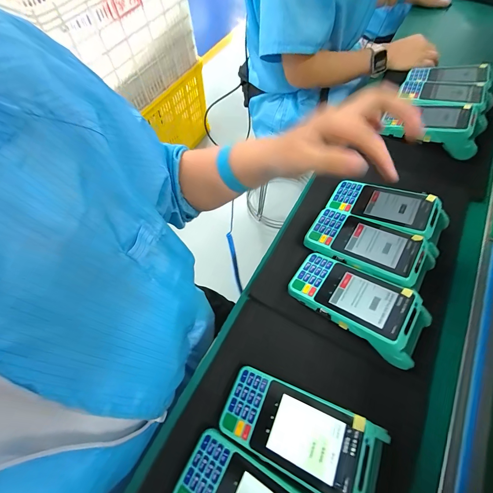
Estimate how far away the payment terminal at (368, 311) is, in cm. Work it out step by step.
Edges: (303, 261), (418, 340)
True size ≈ 17.9 cm
Size in pixels = √((418 - 303)² + (340 - 261)²) = 140 px
Focal length ≈ 260 px
Depth = focal length · true size / size in pixels = 260 · 17.9 / 140 = 33.2 cm
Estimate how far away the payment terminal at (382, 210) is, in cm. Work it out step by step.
Edges: (336, 186), (448, 225)
True size ≈ 18.0 cm
Size in pixels = √((448 - 336)² + (225 - 186)²) = 119 px
Depth = focal length · true size / size in pixels = 260 · 18.0 / 119 = 39.3 cm
